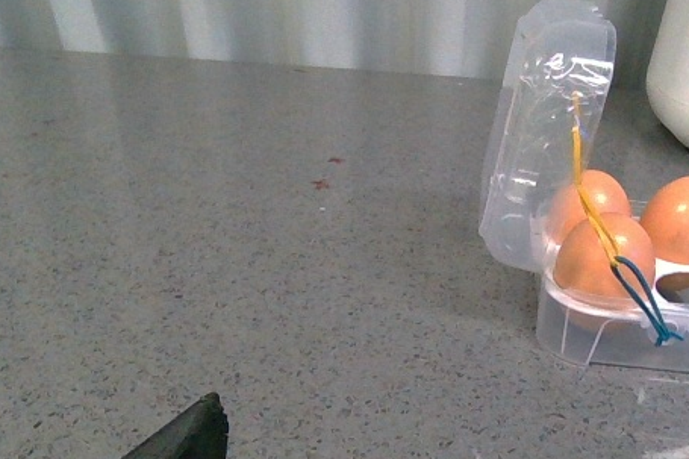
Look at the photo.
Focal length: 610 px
To be in the horizontal centre of the wrist-camera image, the egg located at <603, 188> would need to be nudged to the left.
The displacement taking the egg located at <603, 188> to the box located at <562, 52>, expressed in the camera's left/right, up/down and forward/back, is 1.4 in to the left, 1.6 in up and 2.5 in back.
